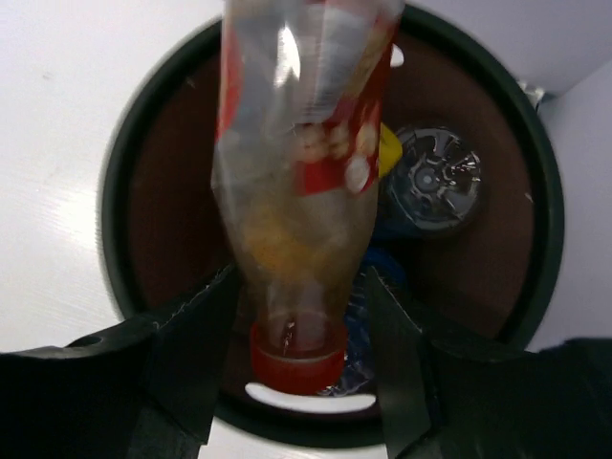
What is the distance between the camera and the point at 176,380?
8.6 cm

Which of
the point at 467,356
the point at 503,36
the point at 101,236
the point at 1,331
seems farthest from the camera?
the point at 1,331

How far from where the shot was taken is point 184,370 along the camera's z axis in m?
0.091

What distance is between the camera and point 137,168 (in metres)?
0.166

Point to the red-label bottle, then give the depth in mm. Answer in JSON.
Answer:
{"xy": [301, 143], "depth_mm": 119}

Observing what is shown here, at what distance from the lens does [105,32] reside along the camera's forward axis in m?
0.421

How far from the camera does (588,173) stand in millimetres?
343

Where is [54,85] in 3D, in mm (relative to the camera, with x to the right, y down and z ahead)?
(-292, -158, 416)

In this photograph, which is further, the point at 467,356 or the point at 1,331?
the point at 1,331

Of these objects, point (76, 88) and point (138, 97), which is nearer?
point (138, 97)

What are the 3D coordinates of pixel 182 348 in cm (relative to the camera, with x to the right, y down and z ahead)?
(-3.2, 2.9, 8.9)

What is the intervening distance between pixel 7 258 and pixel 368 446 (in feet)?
1.421

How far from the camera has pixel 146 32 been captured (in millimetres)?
421

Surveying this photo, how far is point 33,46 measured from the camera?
421 mm

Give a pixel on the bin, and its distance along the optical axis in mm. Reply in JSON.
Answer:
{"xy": [120, 191], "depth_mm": 161}

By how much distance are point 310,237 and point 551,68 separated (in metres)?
0.390

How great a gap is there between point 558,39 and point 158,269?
0.401m

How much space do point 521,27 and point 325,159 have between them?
0.338 metres

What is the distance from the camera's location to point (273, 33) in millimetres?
108
